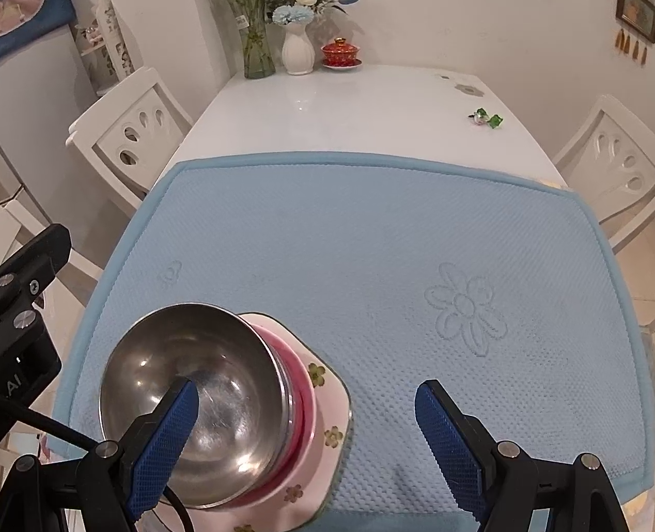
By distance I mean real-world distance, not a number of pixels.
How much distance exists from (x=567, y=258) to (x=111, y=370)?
0.51m

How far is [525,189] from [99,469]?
0.56 metres

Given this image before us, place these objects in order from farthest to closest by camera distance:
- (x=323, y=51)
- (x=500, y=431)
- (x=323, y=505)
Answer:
(x=323, y=51) > (x=500, y=431) > (x=323, y=505)

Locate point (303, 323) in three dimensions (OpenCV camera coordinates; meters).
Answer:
(-0.023, 0.056, 0.304)

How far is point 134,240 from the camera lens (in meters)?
0.38

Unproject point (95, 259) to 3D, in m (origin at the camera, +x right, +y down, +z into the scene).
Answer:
(-0.846, -0.048, 0.945)

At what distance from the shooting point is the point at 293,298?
1.057ft

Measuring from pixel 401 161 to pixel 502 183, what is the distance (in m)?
0.17

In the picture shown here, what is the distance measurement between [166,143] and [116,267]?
400 millimetres

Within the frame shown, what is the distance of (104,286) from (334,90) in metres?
0.64

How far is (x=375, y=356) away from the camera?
11.09 inches

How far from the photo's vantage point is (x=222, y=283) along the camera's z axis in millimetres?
335

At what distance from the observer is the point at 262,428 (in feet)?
0.50

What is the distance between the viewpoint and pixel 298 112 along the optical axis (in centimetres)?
60.5

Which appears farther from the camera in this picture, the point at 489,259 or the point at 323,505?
the point at 489,259

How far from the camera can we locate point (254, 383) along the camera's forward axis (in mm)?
163

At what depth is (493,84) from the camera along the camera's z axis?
2.654 feet

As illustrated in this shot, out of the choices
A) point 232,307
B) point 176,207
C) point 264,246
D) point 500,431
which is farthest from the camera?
point 176,207

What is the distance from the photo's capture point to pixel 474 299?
0.31 m

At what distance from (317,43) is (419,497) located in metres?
1.02

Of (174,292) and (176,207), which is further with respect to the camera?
(176,207)

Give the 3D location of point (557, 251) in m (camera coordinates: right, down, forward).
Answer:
(0.316, -0.029, 0.353)

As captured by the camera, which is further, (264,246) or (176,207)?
(176,207)
